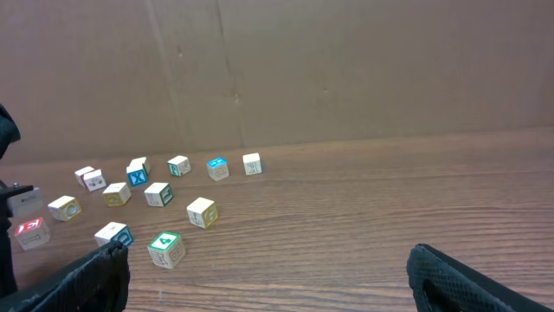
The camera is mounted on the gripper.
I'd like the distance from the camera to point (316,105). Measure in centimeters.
59.6

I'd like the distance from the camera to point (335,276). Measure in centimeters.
30.3

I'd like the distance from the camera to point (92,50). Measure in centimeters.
60.5

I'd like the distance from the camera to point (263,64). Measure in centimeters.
57.3

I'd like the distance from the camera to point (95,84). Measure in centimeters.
63.9

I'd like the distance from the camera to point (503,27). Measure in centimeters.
49.8

